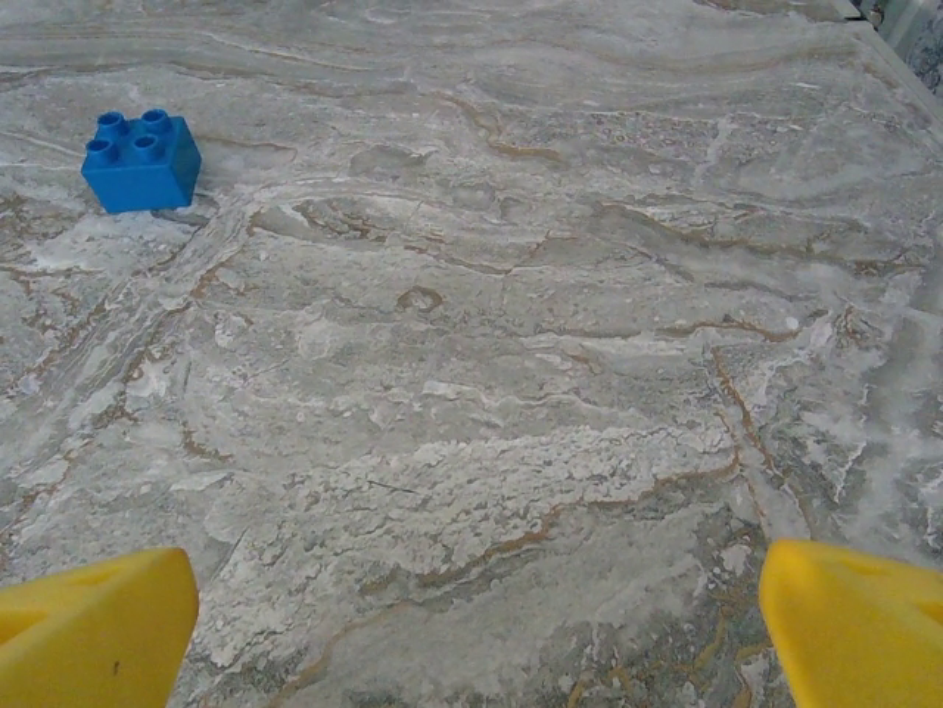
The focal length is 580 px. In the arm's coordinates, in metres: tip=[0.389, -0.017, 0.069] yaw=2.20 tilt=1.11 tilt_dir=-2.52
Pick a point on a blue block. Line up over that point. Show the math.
Blue block: at (142, 161)
Spot straight below the gripper: (478, 643)
Gap right in the picture ≈ -0.119 m
Gap up in the picture ≈ 0.155 m
Picture right, in the arm's axes = (cos(yaw), sin(yaw)) = (cos(2.20), sin(2.20)) = (-0.589, 0.808)
Picture up, in the arm's axes = (-sin(yaw), cos(yaw)) = (-0.808, -0.589)
Move = gap right × picture right + gap up × picture up = -0.119 × (-0.589, 0.808) + 0.155 × (-0.808, -0.589) = (-0.055, -0.187) m
Goal = tip + move = (0.389, -0.017) + (-0.055, -0.187) = (0.334, -0.204) m
Length of the move = √((-0.055)² + (-0.187)²) = 0.195 m
Lined up to begin with (within 0.02 m)? 0.195 ≥ 0.02, so no
